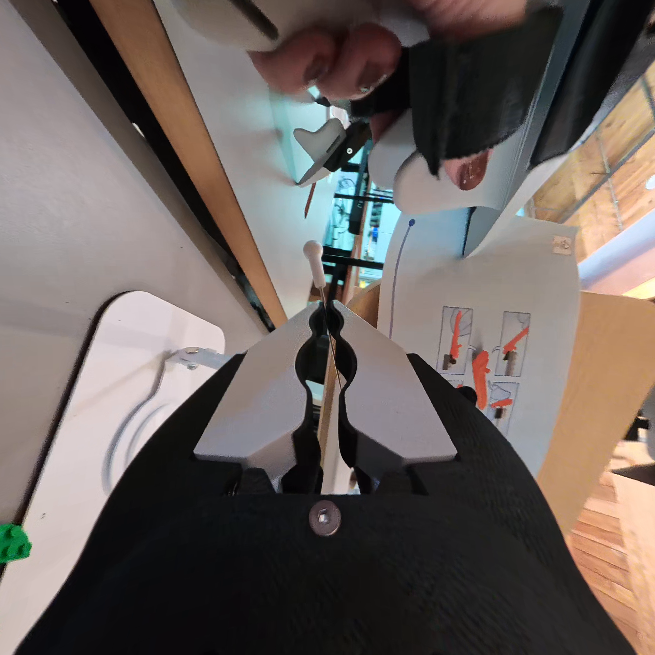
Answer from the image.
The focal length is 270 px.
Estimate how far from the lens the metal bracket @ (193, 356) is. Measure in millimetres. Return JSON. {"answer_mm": 222}
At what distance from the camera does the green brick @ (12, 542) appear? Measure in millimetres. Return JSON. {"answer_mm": 139}
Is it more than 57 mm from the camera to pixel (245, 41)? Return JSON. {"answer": true}
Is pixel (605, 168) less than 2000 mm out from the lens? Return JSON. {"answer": false}
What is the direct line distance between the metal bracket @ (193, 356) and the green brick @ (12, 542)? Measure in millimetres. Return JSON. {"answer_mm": 130}
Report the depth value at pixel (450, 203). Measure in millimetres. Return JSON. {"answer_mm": 112}
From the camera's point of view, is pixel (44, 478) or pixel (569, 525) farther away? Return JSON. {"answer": "pixel (569, 525)"}
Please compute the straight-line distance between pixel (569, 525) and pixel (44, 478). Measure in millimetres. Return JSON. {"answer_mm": 390}
